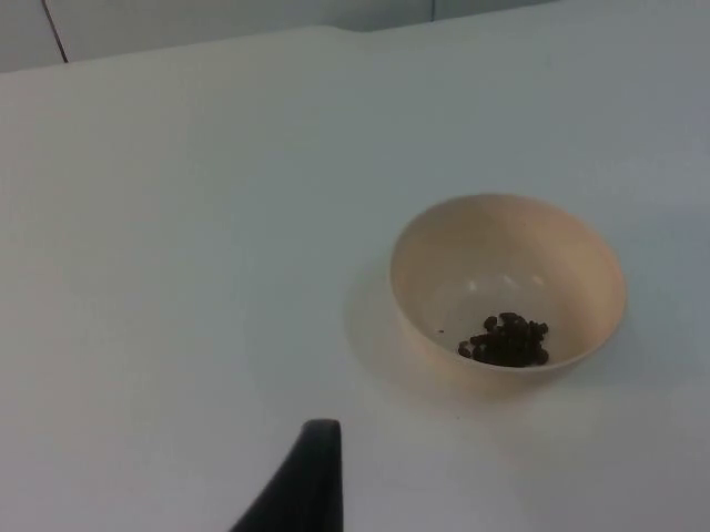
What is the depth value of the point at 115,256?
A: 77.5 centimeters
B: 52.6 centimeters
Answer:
B
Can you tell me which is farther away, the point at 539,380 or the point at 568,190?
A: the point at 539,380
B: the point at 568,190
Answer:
B
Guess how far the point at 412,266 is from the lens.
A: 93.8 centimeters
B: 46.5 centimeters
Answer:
B
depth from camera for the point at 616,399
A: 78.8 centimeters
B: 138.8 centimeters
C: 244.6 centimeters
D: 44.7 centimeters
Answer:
D
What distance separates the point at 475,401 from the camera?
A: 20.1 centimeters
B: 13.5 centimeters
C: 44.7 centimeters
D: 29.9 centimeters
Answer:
C
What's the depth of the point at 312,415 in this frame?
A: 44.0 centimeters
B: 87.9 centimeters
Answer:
A
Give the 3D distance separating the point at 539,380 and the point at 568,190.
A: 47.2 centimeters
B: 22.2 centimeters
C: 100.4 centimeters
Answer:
B
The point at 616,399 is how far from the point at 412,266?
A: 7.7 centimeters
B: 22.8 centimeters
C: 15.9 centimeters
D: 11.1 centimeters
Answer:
C
